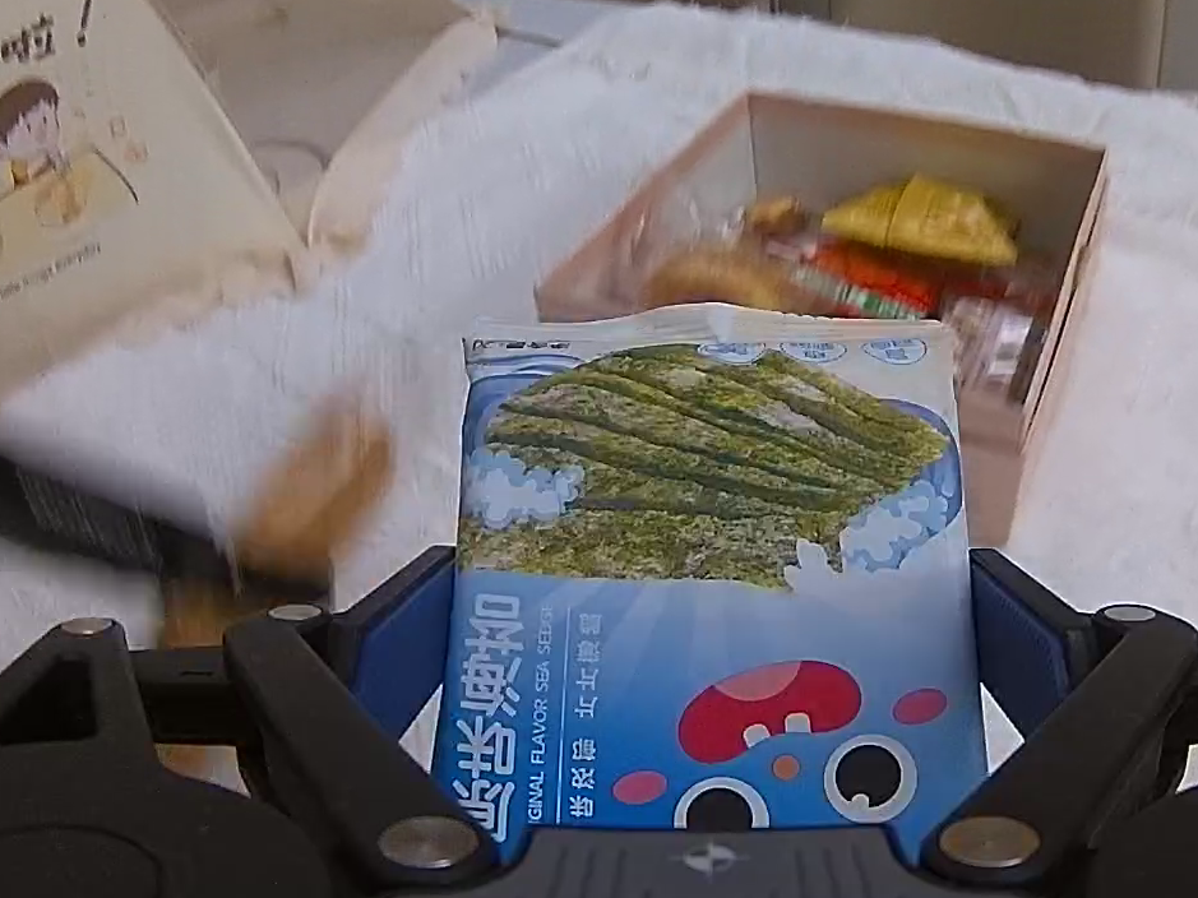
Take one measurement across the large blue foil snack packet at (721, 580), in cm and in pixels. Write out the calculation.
Real size ~ 7.0 cm
Edge pixels: (455, 582), (968, 580)
Size in pixels = sqrt((968 - 455)**2 + (582 - 580)**2) = 513 px
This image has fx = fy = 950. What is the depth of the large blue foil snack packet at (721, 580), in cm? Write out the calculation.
Distance from the camera = focal length * real size / size in pixels = 950 * 7.0 / 513 = 13.0 cm
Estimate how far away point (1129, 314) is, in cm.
42.2
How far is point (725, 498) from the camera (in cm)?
13.0
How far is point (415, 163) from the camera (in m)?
0.613
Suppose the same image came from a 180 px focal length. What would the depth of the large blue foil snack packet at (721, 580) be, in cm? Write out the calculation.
Distance from the camera = focal length * real size / size in pixels = 180 * 7.0 / 513 = 2.5 cm
